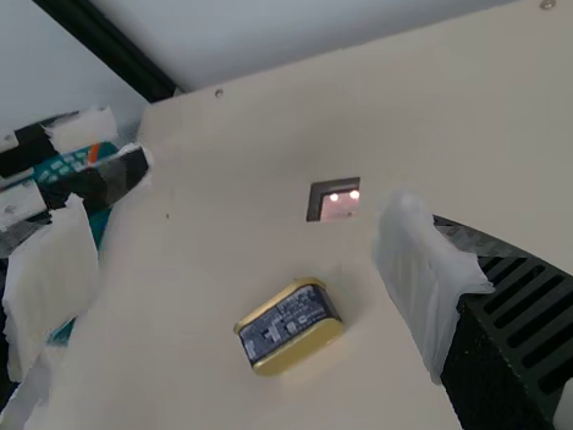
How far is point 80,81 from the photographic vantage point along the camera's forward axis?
85.4cm

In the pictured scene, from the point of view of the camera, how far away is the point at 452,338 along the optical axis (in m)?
0.092

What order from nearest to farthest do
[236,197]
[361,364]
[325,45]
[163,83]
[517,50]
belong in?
[361,364]
[517,50]
[236,197]
[325,45]
[163,83]

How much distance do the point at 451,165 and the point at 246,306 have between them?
0.264 metres

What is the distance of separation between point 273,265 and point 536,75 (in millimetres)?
330

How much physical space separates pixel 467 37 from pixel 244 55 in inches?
13.20

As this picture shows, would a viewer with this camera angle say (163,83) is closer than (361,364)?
No

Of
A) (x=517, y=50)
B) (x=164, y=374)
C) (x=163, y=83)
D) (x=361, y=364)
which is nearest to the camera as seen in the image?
(x=361, y=364)

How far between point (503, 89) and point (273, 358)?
0.350 metres

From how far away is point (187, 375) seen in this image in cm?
53.9

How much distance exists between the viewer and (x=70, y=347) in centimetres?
66.6

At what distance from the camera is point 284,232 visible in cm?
55.5

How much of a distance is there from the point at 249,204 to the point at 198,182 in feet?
0.347

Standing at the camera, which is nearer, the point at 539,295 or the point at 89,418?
the point at 539,295

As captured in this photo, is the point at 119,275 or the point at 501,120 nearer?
the point at 501,120

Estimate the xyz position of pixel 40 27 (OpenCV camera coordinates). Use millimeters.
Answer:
(-390, -298, 748)

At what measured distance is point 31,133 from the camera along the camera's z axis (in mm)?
376

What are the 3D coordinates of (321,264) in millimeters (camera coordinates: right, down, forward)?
(37, 53, 512)

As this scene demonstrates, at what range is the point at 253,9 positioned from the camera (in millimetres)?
660

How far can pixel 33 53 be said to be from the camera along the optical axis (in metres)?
0.807

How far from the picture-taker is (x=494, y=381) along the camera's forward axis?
0.077 meters

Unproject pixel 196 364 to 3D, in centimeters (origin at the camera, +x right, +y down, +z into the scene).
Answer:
(-10.4, 17.1, 54.0)

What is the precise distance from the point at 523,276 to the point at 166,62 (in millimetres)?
782
